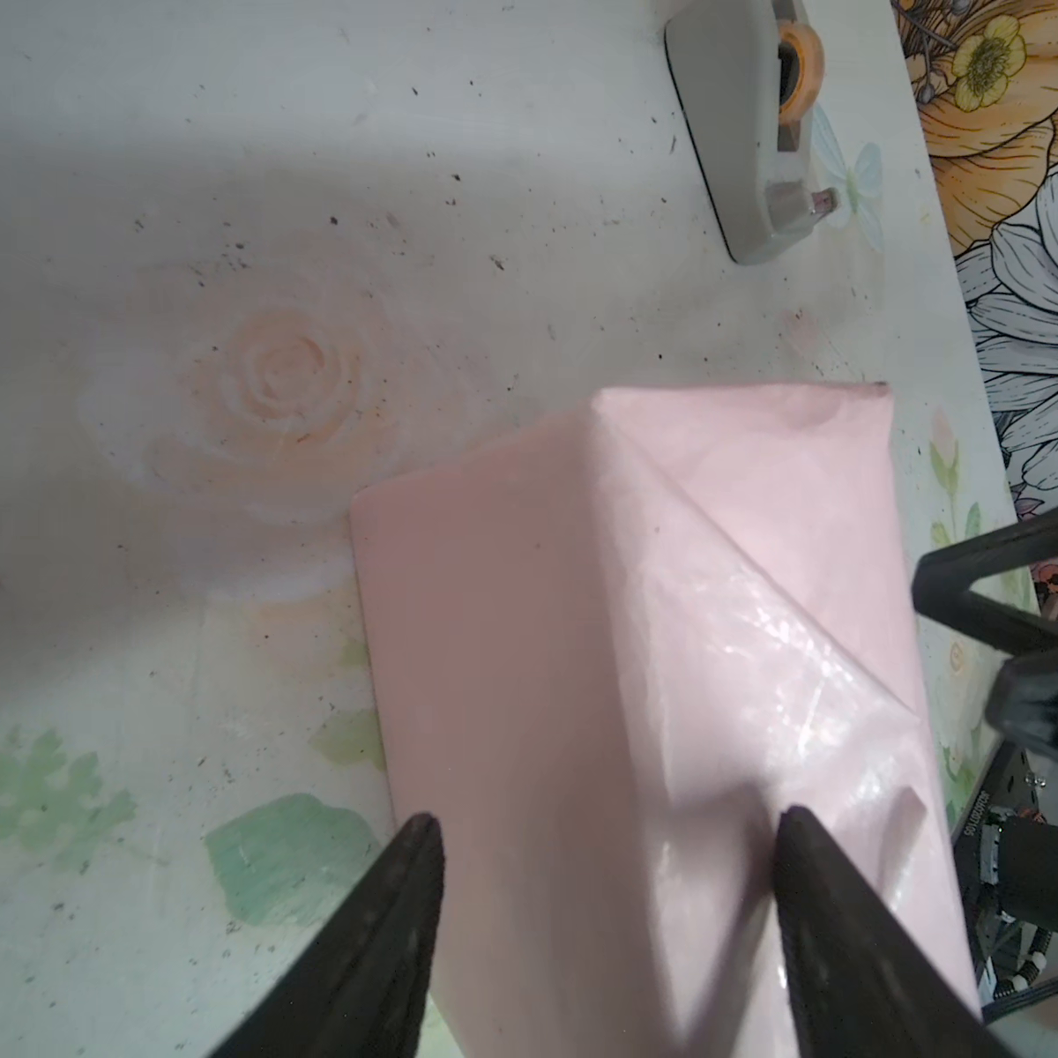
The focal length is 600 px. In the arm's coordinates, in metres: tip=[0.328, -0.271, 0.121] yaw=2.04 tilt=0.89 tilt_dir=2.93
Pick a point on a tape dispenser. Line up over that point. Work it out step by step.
Tape dispenser: at (748, 137)
Spot straight below the gripper: (606, 852)
Gap right in the image ≈ 0.150 m
Gap up in the image ≈ 0.252 m
Image right, in the arm's axes = (cos(yaw), sin(yaw)) = (cos(2.04), sin(2.04)) = (-0.452, 0.892)
Image up, in the arm's axes = (-sin(yaw), cos(yaw)) = (-0.892, -0.452)
Move = gap right × image right + gap up × image up = 0.150 × (-0.452, 0.892) + 0.252 × (-0.892, -0.452) = (-0.293, 0.020) m
Goal = tip + move = (0.328, -0.271) + (-0.293, 0.020) = (0.035, -0.251) m
Length of the move = √((-0.293)² + 0.020²) = 0.294 m
Lined up already (within 0.02 m)? 0.294 ≥ 0.02, so no
